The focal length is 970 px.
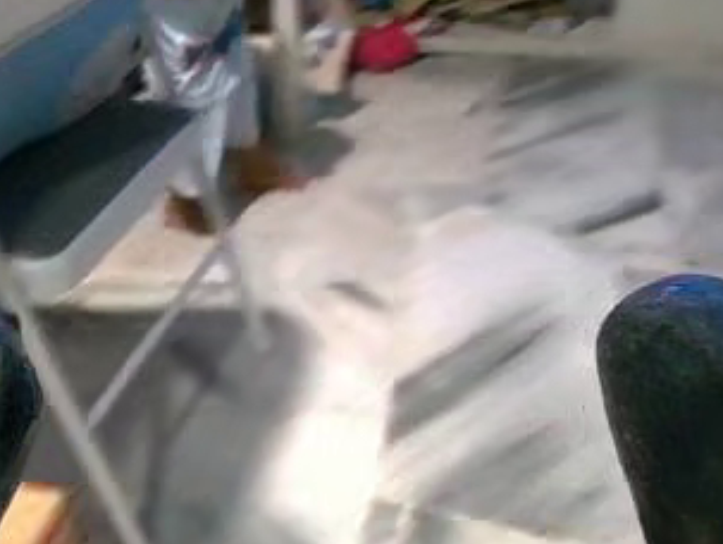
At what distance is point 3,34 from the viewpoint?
2.564ft

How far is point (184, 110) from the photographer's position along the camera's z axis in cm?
112.5

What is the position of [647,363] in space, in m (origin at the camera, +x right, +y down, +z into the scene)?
(0.027, 0.009, 0.096)

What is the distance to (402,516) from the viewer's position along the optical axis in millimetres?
1122

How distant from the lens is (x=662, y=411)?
92 mm

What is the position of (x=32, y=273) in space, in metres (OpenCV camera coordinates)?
(-0.308, 0.002, 0.870)

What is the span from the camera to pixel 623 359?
10.1 cm

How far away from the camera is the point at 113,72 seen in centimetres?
112.9

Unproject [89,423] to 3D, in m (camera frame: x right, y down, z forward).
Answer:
(-0.285, 0.159, 0.978)

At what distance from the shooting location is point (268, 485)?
3.798 ft

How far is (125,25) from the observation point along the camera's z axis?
1082 millimetres

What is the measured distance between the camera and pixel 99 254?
0.93 meters
